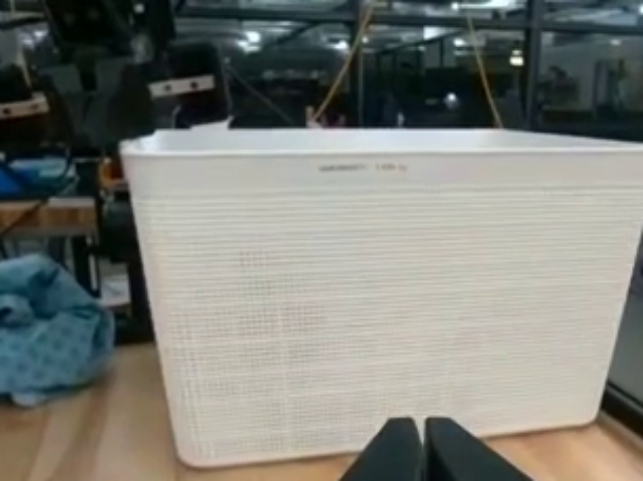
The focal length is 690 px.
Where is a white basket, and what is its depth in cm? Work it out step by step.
Location: (388, 266)
Edge pixels: (151, 299), (625, 290)
Size in the image = √((625 - 151)² + (299 - 290)²) = 474 px
Physical size ≈ 33.3 cm
Distance = focal length · physical size / size in the image = 690 · 33.3 / 474 = 48.5 cm
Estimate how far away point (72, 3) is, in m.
0.48
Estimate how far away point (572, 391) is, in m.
0.53
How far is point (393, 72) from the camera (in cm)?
457.6
